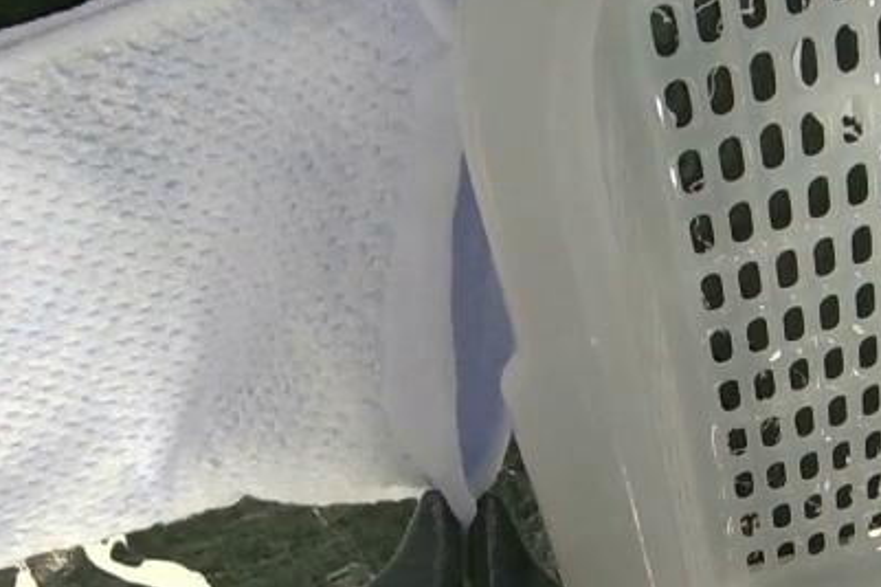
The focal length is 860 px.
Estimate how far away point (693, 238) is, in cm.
20.7
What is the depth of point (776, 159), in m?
0.198
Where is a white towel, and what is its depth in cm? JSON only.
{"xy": [108, 267], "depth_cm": 19.4}
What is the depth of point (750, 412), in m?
0.234
